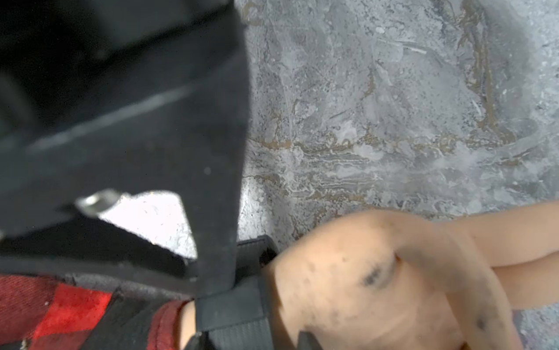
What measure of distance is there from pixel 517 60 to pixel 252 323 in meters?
0.21

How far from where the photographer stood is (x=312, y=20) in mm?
179

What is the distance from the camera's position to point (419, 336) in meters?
0.11

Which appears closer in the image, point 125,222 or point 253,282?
point 253,282

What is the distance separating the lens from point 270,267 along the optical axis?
0.339ft

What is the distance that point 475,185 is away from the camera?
184mm

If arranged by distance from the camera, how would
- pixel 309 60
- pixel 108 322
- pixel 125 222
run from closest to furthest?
pixel 108 322, pixel 125 222, pixel 309 60

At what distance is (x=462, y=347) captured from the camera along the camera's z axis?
0.359ft

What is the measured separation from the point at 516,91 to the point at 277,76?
0.476 feet

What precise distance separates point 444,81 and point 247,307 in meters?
0.17

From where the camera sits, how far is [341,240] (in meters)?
0.10

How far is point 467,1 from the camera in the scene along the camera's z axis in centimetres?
19.3

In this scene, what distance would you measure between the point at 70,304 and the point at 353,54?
191 mm

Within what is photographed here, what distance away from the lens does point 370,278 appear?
9.3cm

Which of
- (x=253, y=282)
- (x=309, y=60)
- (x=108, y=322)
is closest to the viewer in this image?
(x=253, y=282)

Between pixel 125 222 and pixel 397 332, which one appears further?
pixel 125 222

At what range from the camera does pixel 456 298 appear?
0.320 ft

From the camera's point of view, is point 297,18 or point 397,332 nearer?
point 397,332

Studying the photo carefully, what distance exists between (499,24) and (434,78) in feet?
0.17

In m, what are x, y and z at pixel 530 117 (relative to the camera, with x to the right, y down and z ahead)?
(0.149, -0.032, 0.192)

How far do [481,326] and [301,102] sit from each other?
124mm

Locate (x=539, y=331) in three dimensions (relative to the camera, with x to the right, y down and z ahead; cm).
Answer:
(14.8, 8.4, 18.1)

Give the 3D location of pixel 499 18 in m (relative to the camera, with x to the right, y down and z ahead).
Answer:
(0.133, -0.089, 0.195)
